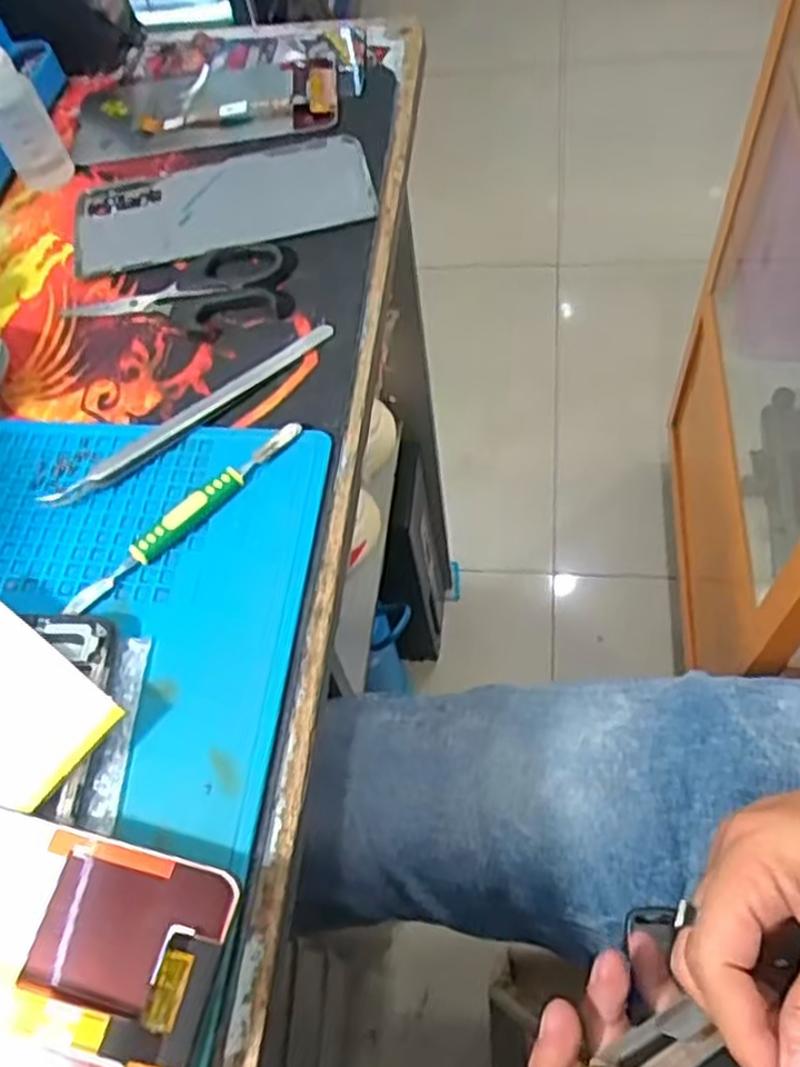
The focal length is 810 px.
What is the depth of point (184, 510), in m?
0.324
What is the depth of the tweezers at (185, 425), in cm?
35.7
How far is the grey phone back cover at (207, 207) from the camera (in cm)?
43.6
